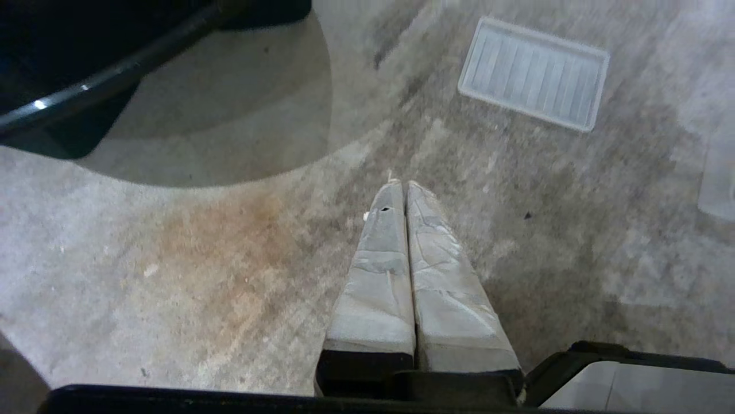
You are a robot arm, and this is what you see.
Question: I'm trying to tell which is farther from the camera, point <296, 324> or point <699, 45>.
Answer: point <699, 45>

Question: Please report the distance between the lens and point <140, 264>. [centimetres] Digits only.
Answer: 66.6

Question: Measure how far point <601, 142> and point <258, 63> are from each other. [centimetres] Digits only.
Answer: 69.4

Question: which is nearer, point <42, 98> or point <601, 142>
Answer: point <42, 98>

